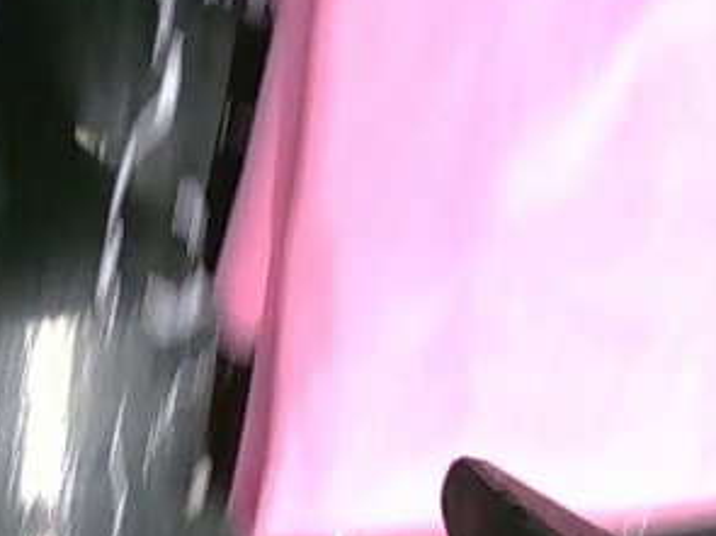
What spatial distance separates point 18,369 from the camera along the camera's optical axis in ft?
0.649

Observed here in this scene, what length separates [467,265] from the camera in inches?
9.35

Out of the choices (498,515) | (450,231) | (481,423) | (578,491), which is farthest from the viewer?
(578,491)

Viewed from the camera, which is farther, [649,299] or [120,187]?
[649,299]

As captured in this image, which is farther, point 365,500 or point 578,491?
point 578,491

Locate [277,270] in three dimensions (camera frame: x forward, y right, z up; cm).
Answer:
(21.5, -1.8, -0.1)

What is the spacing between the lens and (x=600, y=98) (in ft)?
0.790

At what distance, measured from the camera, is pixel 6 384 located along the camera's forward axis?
0.197 meters

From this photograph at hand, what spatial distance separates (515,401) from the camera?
25.7 cm

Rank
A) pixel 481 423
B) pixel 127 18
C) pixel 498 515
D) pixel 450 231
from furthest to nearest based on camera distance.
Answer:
pixel 481 423, pixel 450 231, pixel 127 18, pixel 498 515

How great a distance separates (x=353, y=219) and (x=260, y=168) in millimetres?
24

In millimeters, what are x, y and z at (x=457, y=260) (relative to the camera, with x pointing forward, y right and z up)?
(235, 23, 1)

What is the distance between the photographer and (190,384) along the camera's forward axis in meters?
0.218

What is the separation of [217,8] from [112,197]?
4.5 centimetres

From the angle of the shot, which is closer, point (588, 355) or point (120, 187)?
point (120, 187)

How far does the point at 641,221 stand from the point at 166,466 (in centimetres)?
13.7

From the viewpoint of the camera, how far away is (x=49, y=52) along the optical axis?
18.7cm

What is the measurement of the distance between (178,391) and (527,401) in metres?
0.096

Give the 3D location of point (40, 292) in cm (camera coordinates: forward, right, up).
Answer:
(19.6, -6.8, -0.5)

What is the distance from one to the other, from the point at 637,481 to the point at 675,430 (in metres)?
0.018

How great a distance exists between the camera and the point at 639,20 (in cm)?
24.1

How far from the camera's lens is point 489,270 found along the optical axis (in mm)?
243
